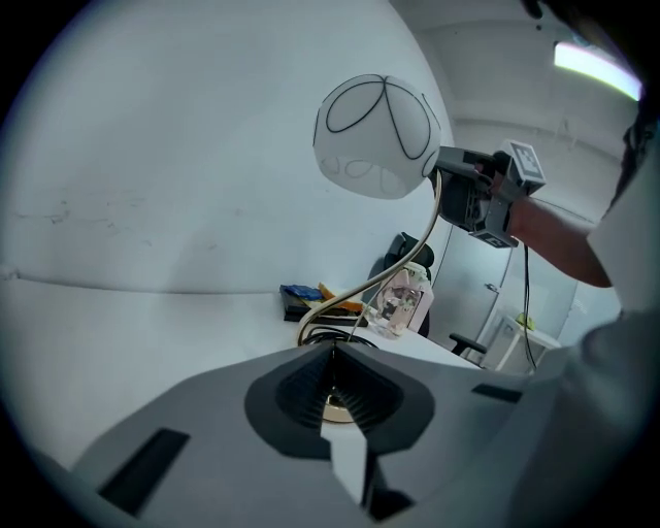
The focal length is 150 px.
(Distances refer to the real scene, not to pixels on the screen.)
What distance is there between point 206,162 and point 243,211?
13.0cm

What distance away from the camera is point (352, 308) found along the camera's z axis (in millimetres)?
383

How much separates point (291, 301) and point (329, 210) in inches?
11.55

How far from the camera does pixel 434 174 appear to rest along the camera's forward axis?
191 mm

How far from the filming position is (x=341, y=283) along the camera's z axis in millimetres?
611

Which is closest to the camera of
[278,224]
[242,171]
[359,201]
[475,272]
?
[242,171]

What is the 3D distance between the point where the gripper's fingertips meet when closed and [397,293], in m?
0.266

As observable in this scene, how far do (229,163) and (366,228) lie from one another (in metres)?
0.508

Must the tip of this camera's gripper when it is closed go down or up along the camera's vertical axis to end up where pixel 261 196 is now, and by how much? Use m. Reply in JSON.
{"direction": "up", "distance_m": 0.208}

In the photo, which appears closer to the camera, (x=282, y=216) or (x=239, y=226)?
(x=239, y=226)

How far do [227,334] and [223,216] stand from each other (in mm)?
235

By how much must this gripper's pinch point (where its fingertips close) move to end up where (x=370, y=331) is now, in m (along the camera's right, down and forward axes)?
(0.089, 0.112, 0.245)

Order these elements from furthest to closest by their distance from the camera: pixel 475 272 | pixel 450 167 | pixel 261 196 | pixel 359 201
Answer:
1. pixel 475 272
2. pixel 359 201
3. pixel 261 196
4. pixel 450 167

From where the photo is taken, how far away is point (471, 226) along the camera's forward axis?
0.185 m

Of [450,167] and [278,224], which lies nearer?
[450,167]

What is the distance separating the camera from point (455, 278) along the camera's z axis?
6.028ft

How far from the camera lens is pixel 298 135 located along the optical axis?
0.324 metres

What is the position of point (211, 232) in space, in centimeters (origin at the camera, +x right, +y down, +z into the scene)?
(-24.9, -6.6, 27.7)

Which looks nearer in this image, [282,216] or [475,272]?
[282,216]

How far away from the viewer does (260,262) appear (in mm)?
370

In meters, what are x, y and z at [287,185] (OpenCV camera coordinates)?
(-0.108, -0.195, 0.354)

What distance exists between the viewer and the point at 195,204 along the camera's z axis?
23.9 centimetres

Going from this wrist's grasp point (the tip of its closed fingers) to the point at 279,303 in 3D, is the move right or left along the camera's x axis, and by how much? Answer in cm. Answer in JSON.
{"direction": "left", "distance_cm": 13.2}

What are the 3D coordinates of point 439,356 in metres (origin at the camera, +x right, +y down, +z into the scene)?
(0.261, 0.222, 0.295)

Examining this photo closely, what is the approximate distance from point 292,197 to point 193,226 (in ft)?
0.778

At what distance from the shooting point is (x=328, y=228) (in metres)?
0.483

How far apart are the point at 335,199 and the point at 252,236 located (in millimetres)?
274
